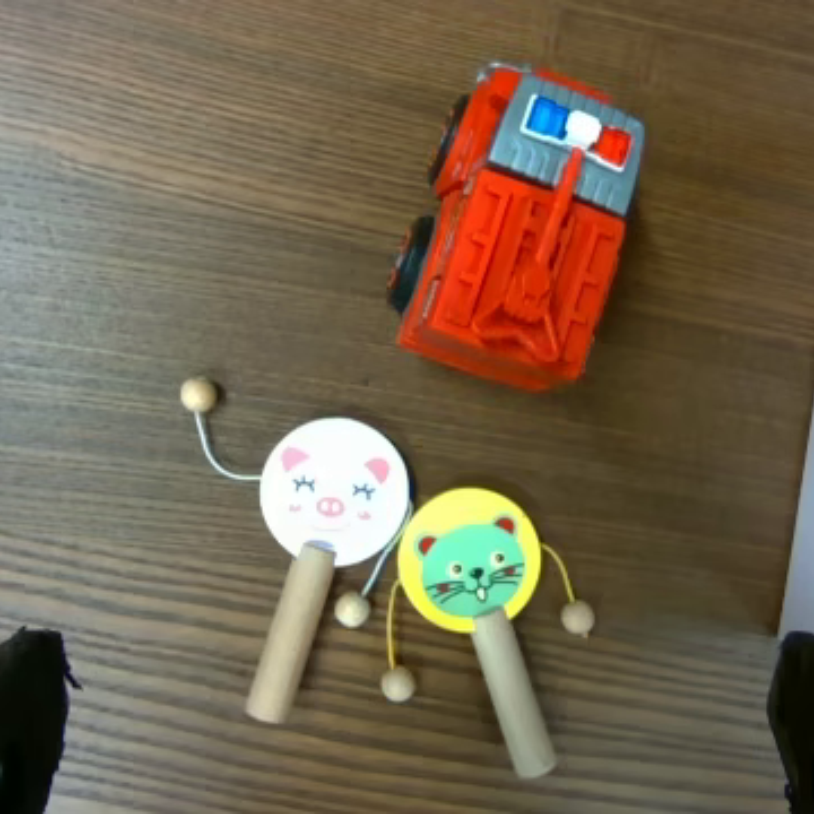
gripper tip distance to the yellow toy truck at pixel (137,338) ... Not in frame.
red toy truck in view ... Yes.
